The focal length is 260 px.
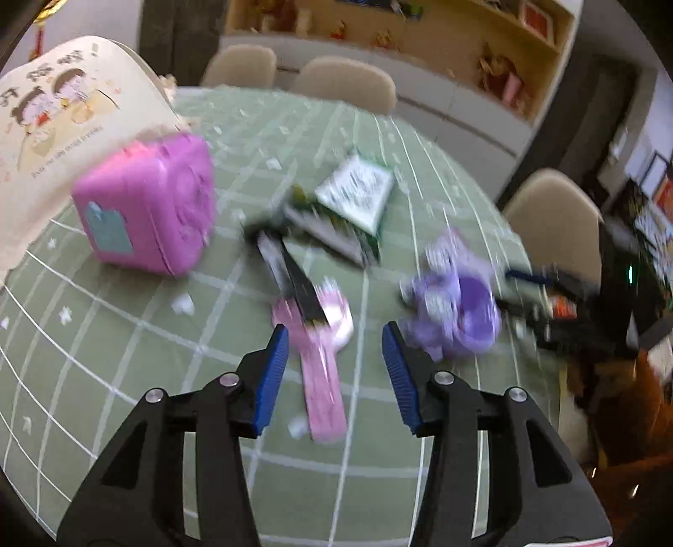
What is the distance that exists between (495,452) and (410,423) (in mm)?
31

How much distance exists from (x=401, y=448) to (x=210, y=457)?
0.121 metres

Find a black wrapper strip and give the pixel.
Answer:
(295, 282)

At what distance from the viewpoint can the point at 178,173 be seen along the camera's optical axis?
117 millimetres

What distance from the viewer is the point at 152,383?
0.111 meters

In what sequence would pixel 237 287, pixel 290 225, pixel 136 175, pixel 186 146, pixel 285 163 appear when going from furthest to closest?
pixel 285 163
pixel 290 225
pixel 237 287
pixel 186 146
pixel 136 175

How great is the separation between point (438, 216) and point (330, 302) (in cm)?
19.6

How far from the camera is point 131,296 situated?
0.139 meters

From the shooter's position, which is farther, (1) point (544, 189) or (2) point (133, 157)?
(1) point (544, 189)

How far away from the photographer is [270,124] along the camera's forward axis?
1.234 ft

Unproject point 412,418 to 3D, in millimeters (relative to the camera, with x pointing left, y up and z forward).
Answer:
(-24, -46, 67)

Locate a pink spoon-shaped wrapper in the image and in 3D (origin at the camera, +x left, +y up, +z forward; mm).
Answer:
[322, 371], at (7, -61, 144)

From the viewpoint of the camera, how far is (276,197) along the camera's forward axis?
24.3 centimetres

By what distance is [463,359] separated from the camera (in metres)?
0.170

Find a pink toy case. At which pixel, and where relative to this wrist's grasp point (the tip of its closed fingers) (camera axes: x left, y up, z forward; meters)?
(147, 210), offset (0.099, 0.066, -0.021)

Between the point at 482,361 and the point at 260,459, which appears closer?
the point at 260,459

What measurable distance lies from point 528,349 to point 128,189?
33.5cm

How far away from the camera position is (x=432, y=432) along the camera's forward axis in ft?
0.205

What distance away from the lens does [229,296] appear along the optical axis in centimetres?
16.2

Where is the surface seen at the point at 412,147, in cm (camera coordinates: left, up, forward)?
(-15.3, 23.8, 45.1)
